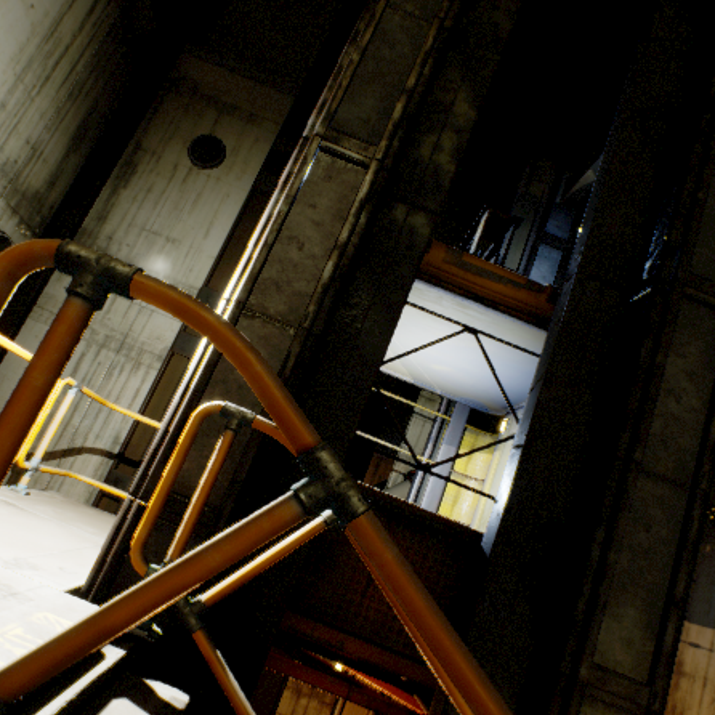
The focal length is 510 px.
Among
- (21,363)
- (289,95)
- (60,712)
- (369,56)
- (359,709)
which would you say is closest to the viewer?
(60,712)

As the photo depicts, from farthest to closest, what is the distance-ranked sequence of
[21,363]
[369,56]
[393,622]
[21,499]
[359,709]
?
[21,363] > [359,709] > [21,499] > [369,56] > [393,622]

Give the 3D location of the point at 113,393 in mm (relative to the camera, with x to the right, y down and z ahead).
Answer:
(-4826, 739, 9833)

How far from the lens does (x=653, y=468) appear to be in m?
3.74

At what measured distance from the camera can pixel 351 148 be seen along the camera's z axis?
4.16m

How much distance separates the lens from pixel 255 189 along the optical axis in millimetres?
11492

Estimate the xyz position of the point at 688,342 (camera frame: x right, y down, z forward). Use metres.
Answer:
(2.52, -0.09, 4.08)

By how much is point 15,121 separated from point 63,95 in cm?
130

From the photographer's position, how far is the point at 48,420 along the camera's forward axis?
952cm

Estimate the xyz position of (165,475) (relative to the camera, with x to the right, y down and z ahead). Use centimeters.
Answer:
(-112, 69, 287)

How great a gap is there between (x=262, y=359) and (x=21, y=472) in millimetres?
10088

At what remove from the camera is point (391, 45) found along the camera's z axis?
15.0 ft

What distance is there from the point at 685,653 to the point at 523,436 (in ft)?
13.3

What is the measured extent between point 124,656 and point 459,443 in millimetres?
5594

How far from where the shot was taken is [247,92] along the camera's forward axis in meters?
12.3

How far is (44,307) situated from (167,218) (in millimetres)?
3101

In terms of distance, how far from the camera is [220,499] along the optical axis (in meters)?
3.29

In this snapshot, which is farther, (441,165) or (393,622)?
(441,165)

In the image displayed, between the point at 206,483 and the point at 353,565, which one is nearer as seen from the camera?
the point at 206,483

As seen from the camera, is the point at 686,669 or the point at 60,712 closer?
the point at 60,712

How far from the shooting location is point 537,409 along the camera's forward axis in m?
4.09

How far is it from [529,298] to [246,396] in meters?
2.83

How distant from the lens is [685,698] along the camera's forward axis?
5.51 m
